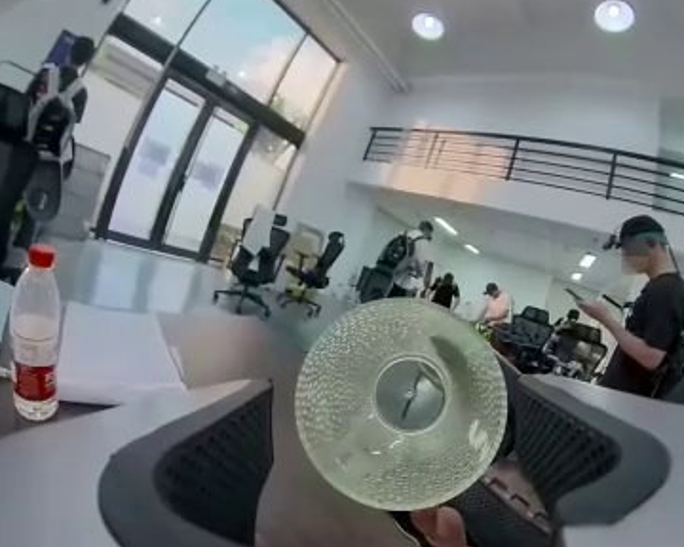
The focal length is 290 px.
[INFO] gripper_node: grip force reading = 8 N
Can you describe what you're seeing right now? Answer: A round, translucent, textured object is held up close in a bright, high-ceilinged room with office chairs, glass doors, an upper level and several people around.
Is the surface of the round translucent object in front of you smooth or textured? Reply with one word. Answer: Textured
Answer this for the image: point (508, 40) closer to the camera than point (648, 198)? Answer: nope
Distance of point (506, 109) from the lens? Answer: 3.73 m, roughly.
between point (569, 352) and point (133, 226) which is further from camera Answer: The farther one is point (133, 226).
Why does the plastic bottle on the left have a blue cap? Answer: The bottle's cap is red, not blue.
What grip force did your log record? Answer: The log recorded a grip force of 8 N.
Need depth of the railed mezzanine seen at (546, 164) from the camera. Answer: Its depth is about 3.29 m.
